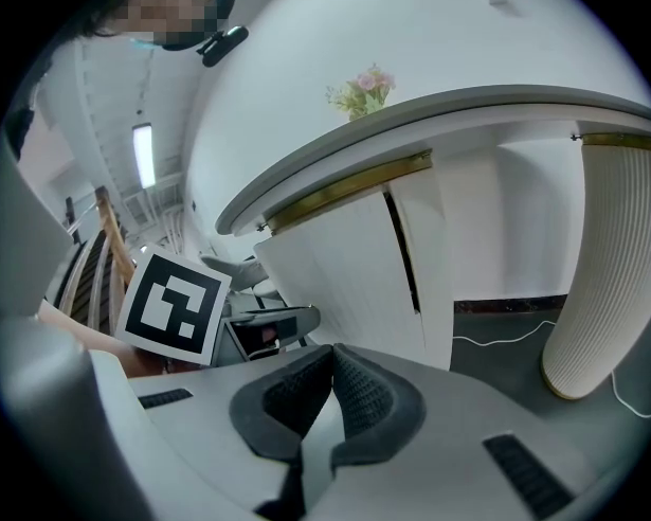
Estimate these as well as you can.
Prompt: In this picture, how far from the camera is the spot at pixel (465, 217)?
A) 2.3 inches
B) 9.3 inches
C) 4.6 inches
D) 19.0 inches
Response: D

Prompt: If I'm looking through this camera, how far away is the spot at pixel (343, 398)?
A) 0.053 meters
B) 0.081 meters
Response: B

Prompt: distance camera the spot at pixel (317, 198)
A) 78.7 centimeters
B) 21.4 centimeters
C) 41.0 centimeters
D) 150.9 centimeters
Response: B

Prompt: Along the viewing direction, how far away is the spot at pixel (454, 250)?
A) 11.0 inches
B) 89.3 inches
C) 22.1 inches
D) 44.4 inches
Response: C

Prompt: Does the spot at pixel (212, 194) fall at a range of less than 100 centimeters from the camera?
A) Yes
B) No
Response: B

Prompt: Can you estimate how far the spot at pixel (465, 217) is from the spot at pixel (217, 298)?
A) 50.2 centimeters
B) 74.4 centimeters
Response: B

